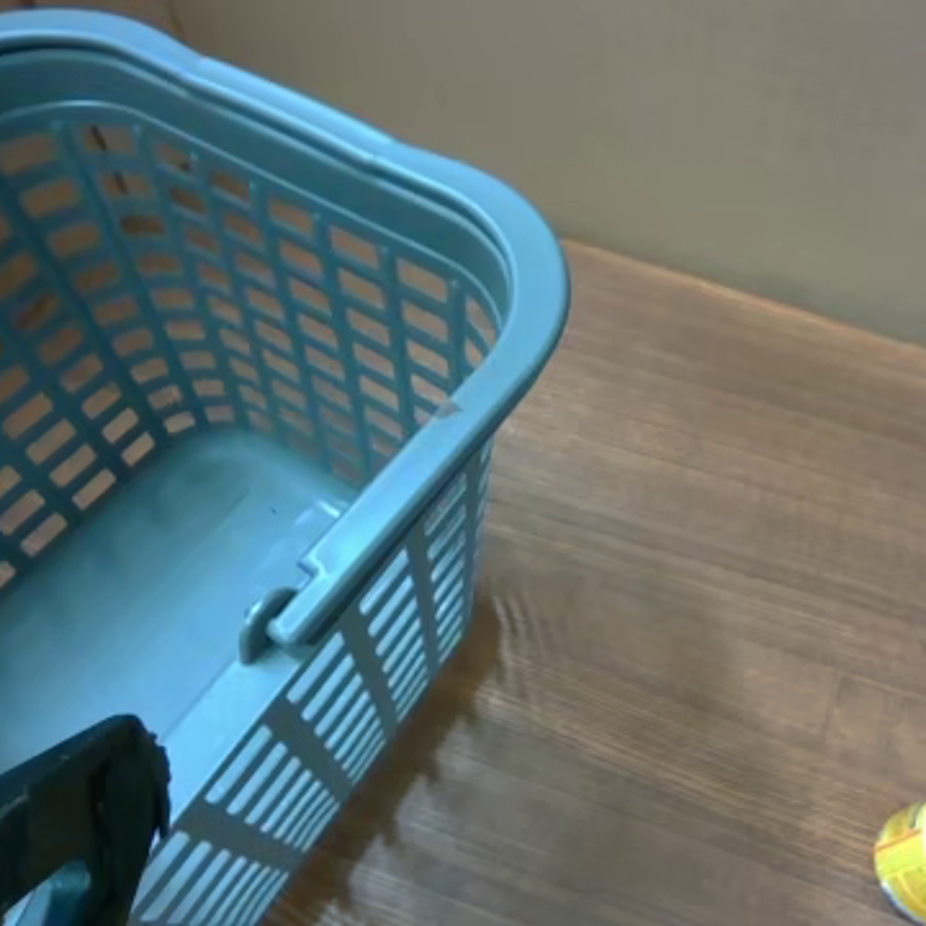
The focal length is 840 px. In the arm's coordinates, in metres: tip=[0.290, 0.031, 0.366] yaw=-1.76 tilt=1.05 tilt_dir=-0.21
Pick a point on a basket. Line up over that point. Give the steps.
Basket: at (158, 317)
Where the gripper would land: below the image
Gap right in the image ≈ -0.221 m
Gap up in the image ≈ 0.293 m
Image right, in the arm's axes = (cos(yaw), sin(yaw)) = (cos(-1.76), sin(-1.76)) = (-0.188, -0.982)
Image up, in the arm's axes = (-sin(yaw), cos(yaw)) = (0.982, -0.188)
Move = gap right × image right + gap up × image up = -0.221 × (-0.188, -0.982) + 0.293 × (0.982, -0.188) = (0.329, 0.162) m
Target = tip + move = (0.290, 0.031) + (0.329, 0.162) = (0.619, 0.193) m
Distance to move = √(0.329² + 0.162²) = 0.367 m
Lined up before the move (within 0.02 m)? 0.367 ≥ 0.02, so no
